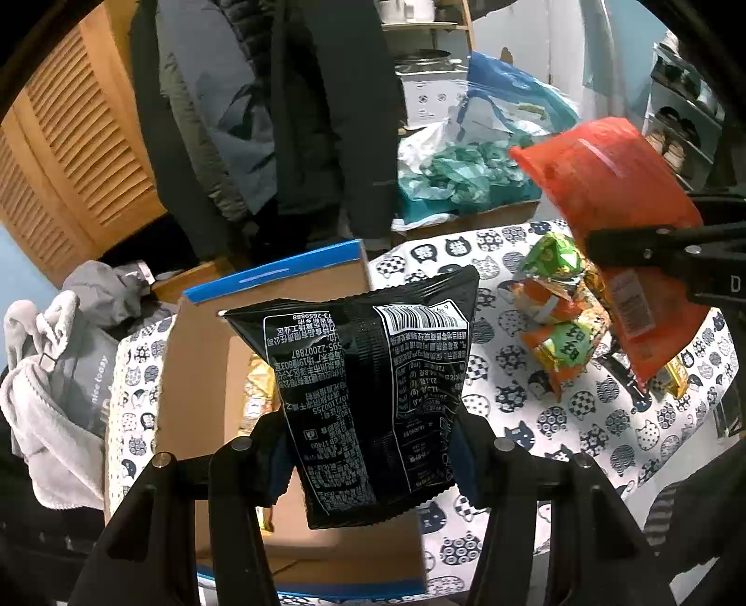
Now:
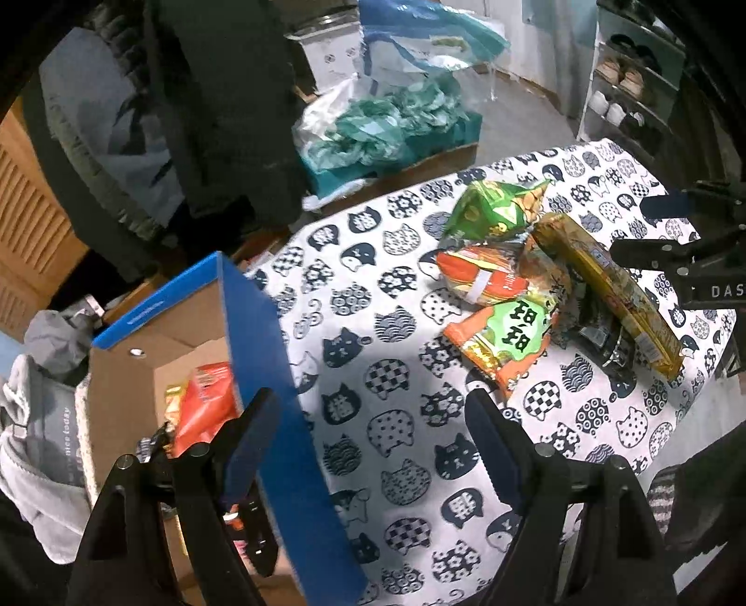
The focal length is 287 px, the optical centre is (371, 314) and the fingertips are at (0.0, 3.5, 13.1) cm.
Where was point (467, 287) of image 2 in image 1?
[540, 307]
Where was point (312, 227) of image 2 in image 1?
[413, 243]
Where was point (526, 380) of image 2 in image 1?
[571, 388]
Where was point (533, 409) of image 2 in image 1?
[575, 410]
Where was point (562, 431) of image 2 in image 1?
[595, 430]
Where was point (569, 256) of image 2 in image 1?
[608, 299]
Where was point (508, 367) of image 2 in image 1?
[563, 371]
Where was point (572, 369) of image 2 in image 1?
[604, 385]
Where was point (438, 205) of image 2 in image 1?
[515, 246]
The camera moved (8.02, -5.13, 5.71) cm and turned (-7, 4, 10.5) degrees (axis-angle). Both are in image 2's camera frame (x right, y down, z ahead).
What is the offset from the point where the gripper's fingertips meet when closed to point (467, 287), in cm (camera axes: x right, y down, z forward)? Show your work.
Same point in image 1: (540, 307)
Lens distortion: too large to triangulate
Depth by eye ≈ 22.7 cm
Right of the camera ≈ 8.0 cm
Down from the camera ≈ -2.2 cm
From the fingertips = (right, down, depth) - fingertips = (8.0, -2.2, 22.7) - (0.0, 3.5, 13.1) = (8.0, -5.7, 9.6) cm
Would closing now pinch that exact spot? no
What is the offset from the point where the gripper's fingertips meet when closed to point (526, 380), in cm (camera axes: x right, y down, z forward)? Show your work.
Same point in image 1: (571, 388)
Lens distortion: large, but it mostly cancels out here
Without the rotation = (571, 388) rotated by (7, -4, -10.5) degrees = (546, 316)
Shift in y = 316 - 380 = -64 px
Pixels from centre = 316 - 314 = 2 px
Depth = (focal length × move down - pixels from centre × move ahead) / shift = (287 × (-5.13) - 2 × 5.71) / (-64) = (-1472.31 - 11.42) / (-64) = -1483.73 / (-64) = 23.2 cm
Right of the camera ≈ 14.3 cm
Down from the camera ≈ 6.1 cm
From the fingertips = (right, down, depth) - fingertips = (14.3, 6.1, 23.2) - (0.0, 3.5, 13.1) = (14.3, 2.6, 10.1) cm
Would closing now pinch that exact spot? no
